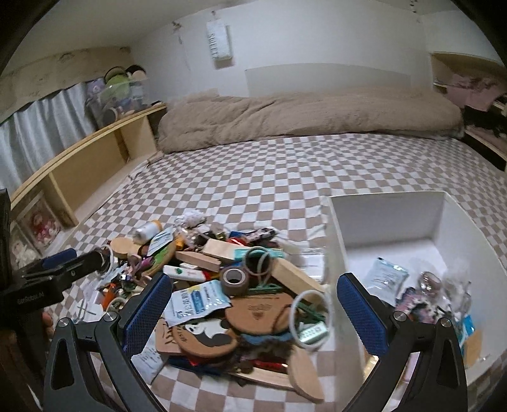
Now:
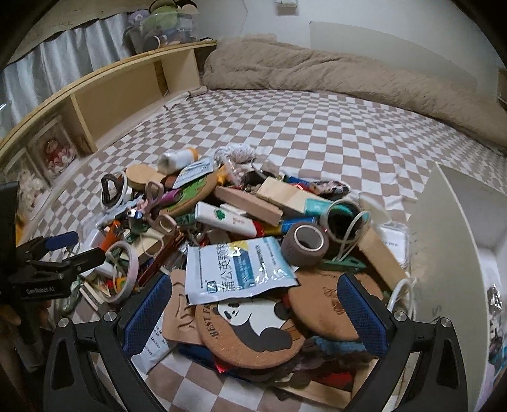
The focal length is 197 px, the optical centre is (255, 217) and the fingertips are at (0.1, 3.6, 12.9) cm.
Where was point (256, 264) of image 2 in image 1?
[204, 297]
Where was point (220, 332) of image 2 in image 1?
[187, 338]
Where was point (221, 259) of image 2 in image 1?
[184, 298]
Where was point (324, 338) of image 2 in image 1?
[249, 334]
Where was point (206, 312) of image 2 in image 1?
[179, 329]
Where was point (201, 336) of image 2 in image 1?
[179, 345]
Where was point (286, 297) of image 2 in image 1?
[225, 314]
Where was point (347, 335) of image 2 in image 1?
[263, 331]
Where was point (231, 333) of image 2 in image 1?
[194, 338]
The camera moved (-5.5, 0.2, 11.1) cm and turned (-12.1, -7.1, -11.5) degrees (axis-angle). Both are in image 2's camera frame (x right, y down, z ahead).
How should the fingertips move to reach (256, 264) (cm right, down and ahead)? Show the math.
Same point in image 1: (204, 297)
Lens distortion: too large to triangulate
Estimated depth ≈ 17.5 cm
Right of the camera = (x - centre x) * depth / focal length = (256 - 255) * 17.5 / 197 = 0.1 cm
Down from the camera = (y - centre y) * depth / focal length = (264 - 217) * 17.5 / 197 = 4.2 cm
Offset = (right, down, depth) - fingertips = (0.1, 4.2, 17.5) - (0.1, 3.6, 12.9) = (0.0, 0.6, 4.6) cm
Between the fingers? no
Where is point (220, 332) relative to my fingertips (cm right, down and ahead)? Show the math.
Same point in image 1: (187, 338)
Lens distortion: too large to triangulate
Estimated depth ≈ 12.8 cm
Right of the camera ≈ -2.6 cm
Down from the camera ≈ 8.6 cm
Offset = (right, down, depth) - fingertips = (-2.6, 8.6, 12.8) - (0.1, 3.6, 12.9) = (-2.7, 5.0, -0.1) cm
Between the fingers? no
